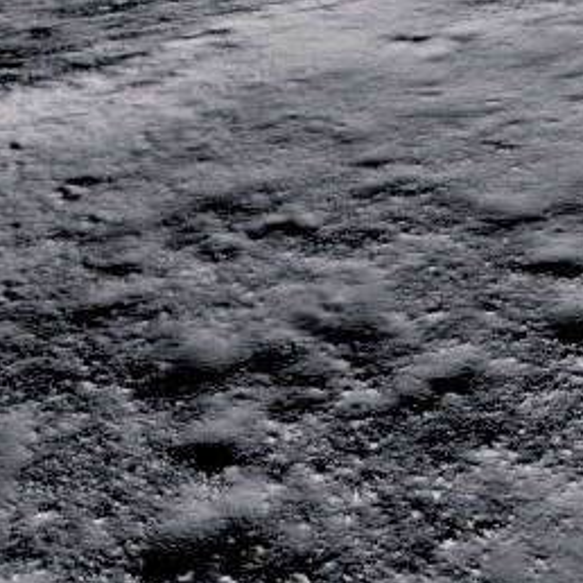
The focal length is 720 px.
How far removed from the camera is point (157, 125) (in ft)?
50.5

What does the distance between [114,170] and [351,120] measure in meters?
4.63

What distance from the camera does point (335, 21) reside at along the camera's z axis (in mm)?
19086

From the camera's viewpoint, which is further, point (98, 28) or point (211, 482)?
point (98, 28)

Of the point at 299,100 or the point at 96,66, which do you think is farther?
the point at 96,66

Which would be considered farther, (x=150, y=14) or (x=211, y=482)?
(x=150, y=14)

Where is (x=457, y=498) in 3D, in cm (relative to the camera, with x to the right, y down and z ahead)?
(127, 150, 603)

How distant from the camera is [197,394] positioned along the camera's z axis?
7.78 meters

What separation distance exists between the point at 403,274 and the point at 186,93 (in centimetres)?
1015

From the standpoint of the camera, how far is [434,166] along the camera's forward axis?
10.6 m

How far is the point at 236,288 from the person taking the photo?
928cm

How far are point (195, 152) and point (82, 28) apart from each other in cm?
1647

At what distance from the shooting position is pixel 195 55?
19.6 m

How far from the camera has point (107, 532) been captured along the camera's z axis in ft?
21.7

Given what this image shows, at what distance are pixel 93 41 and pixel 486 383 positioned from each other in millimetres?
21588

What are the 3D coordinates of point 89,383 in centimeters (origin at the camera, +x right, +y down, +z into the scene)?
(-220, 90, 837)

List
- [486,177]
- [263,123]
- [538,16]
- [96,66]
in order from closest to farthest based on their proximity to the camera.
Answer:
1. [486,177]
2. [263,123]
3. [538,16]
4. [96,66]

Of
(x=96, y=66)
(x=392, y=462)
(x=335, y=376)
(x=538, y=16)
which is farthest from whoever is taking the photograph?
(x=96, y=66)

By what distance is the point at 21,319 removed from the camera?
32.3 feet

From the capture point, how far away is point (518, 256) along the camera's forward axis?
27.2ft

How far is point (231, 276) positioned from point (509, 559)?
16.5ft

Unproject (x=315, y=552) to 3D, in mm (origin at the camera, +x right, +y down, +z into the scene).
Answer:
(179, 1844, 5975)

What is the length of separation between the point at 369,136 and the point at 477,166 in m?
2.45
